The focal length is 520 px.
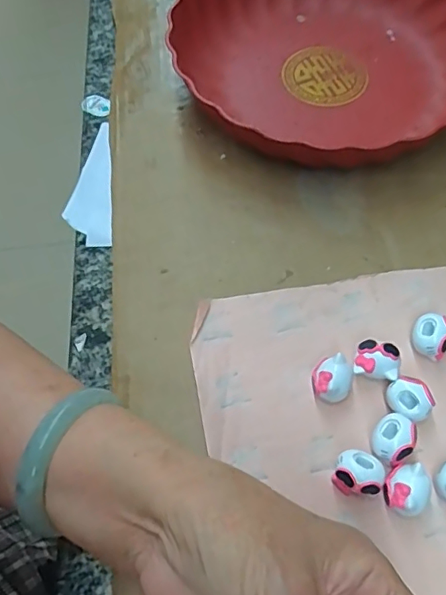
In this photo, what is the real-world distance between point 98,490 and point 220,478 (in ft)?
0.174

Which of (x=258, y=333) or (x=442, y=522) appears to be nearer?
(x=442, y=522)

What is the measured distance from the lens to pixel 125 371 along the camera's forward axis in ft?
1.025

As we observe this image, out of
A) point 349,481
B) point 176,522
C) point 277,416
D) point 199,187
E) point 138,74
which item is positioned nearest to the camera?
point 176,522

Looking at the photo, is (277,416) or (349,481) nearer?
(349,481)

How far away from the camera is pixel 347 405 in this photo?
0.972ft

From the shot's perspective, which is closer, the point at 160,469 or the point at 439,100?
the point at 160,469

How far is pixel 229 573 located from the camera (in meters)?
0.174

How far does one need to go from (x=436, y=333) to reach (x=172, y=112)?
263mm

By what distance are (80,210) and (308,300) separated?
17.5 cm

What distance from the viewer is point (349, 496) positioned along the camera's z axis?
0.272m

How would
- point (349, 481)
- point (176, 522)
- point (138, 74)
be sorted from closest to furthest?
point (176, 522) < point (349, 481) < point (138, 74)

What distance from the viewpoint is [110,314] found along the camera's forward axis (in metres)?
0.343

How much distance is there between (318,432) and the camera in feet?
0.954

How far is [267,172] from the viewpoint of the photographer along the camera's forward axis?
38.6 centimetres

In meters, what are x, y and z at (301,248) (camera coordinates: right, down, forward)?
(0.054, -0.033, 0.351)

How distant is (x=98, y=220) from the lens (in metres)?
0.371

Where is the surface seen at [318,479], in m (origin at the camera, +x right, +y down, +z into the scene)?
(0.052, 0.098, 0.278)

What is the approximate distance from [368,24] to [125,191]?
0.894 ft

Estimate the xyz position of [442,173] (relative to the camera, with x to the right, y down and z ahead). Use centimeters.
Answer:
(16.2, -9.1, 37.3)

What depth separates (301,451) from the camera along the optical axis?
0.286 meters

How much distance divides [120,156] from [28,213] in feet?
4.930

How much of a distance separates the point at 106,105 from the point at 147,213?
0.399 feet
